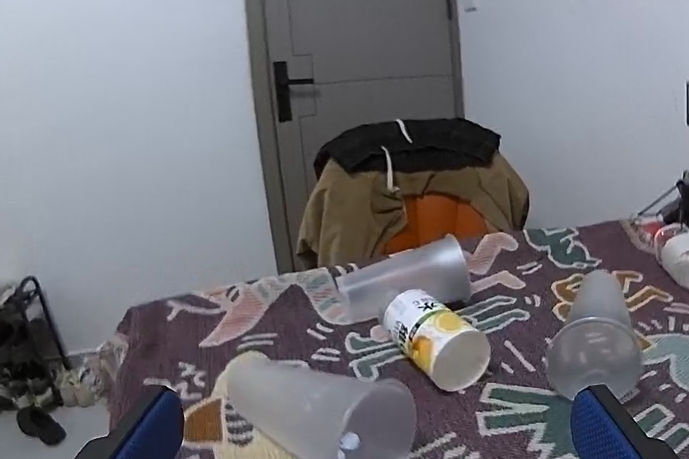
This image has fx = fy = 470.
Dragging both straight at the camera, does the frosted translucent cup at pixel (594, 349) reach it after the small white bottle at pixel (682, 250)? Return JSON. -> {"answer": "no"}
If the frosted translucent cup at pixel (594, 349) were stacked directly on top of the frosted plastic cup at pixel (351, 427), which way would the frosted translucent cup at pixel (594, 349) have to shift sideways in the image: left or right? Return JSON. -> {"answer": "left"}
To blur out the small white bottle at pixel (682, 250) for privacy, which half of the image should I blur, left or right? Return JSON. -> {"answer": "right"}
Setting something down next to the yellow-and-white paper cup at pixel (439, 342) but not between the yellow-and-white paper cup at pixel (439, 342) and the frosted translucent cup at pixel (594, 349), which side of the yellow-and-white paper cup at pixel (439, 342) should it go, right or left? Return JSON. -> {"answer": "left"}
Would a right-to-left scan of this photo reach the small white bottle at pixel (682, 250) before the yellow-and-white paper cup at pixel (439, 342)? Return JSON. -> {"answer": "yes"}
